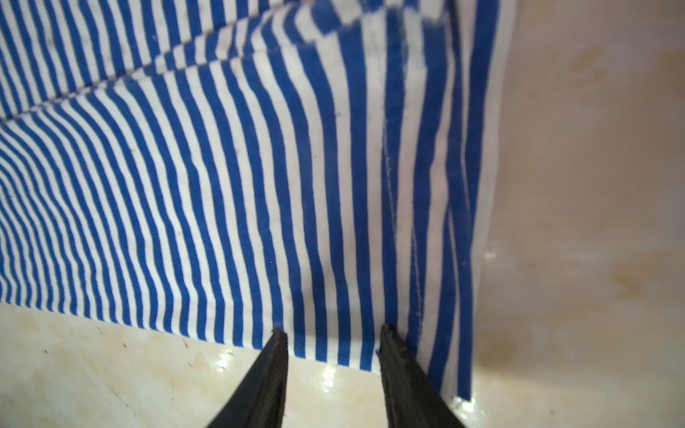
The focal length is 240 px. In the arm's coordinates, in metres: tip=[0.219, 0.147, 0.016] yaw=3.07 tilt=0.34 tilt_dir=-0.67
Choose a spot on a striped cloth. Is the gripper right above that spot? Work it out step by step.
Striped cloth: pixel (222, 186)
Spot straight below the gripper: (334, 328)
Gap right in the picture ≈ -0.045 m
Gap up in the picture ≈ 0.054 m
Picture right, in the arm's axes = (cos(yaw), sin(yaw)) = (cos(3.07), sin(3.07)) = (-0.997, 0.072)
Picture up, in the arm's axes = (-sin(yaw), cos(yaw)) = (-0.072, -0.997)
Move = gap right * picture right + gap up * picture up = -0.045 * (-0.997, 0.072) + 0.054 * (-0.072, -0.997) = (0.041, -0.057) m
New position = tip + move = (0.219, 0.147) + (0.041, -0.057) = (0.260, 0.090) m
Length of the move = sqrt(0.041^2 + (-0.057)^2) = 0.070 m
Lined up (within 0.02 m)? 0.070 >= 0.02, so no
